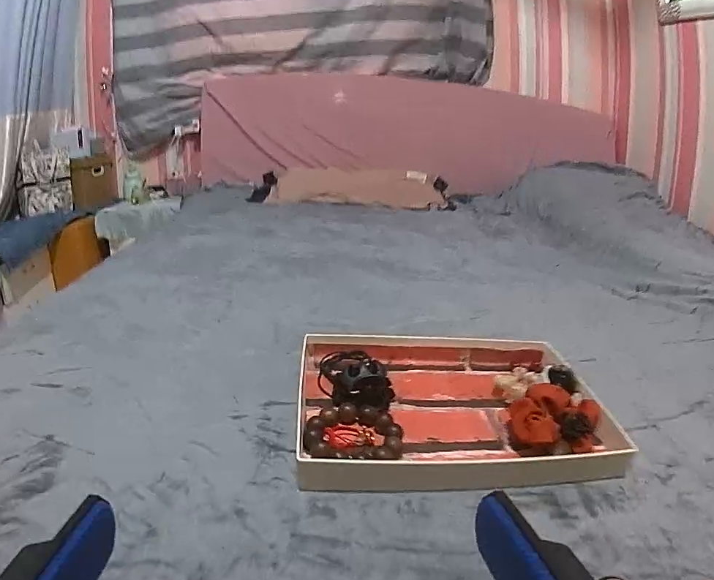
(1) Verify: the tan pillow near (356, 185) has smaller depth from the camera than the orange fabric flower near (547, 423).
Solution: No
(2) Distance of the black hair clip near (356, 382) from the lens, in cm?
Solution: About 44.2 cm
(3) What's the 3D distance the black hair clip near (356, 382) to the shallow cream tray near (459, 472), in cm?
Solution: About 14.4 cm
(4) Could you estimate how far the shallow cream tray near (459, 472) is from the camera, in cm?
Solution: About 34.1 cm
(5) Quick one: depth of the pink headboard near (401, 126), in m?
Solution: About 1.917 m
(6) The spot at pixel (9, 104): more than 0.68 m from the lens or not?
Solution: Yes
